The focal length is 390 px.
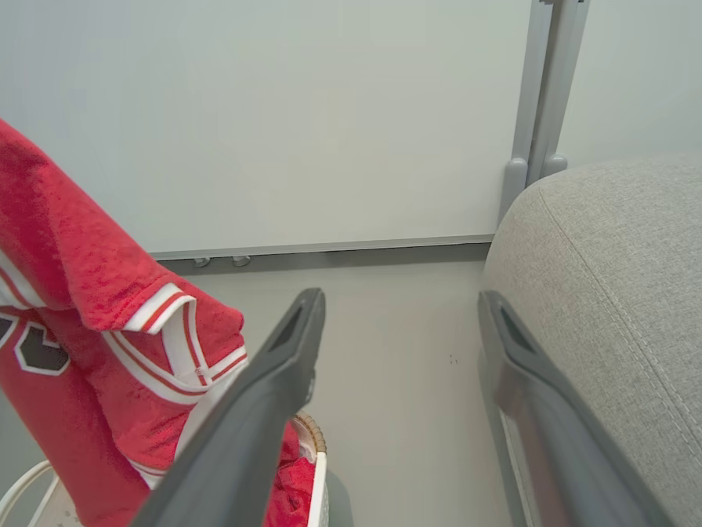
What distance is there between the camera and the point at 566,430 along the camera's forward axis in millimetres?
61

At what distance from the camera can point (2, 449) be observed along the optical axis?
2.029 feet

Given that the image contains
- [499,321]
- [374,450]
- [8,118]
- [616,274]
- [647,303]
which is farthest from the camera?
[8,118]

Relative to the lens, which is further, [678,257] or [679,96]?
[679,96]

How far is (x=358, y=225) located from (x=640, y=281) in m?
0.58

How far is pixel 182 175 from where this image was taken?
2.503 ft

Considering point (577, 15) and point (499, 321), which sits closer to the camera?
point (499, 321)

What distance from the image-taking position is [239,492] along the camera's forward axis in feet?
0.20

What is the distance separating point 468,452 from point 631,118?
24.31 inches

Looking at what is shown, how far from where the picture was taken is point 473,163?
69.6cm

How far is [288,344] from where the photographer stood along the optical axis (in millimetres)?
88

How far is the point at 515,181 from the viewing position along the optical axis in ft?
2.27

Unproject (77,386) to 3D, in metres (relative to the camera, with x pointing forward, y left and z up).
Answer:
(0.267, 0.187, -0.084)

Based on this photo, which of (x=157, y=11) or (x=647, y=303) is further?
(x=157, y=11)

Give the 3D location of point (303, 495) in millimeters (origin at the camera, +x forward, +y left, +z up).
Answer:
(369, 48, -233)

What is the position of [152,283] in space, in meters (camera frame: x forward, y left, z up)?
(0.221, 0.109, -0.011)

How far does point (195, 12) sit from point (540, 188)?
1.827 feet

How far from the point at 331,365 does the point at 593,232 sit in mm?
483

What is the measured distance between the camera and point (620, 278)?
26.1 centimetres

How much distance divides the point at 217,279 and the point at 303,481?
627mm

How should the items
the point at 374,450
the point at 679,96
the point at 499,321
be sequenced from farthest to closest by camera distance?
1. the point at 679,96
2. the point at 374,450
3. the point at 499,321

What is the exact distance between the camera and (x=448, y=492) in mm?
468

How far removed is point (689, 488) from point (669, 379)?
60 millimetres
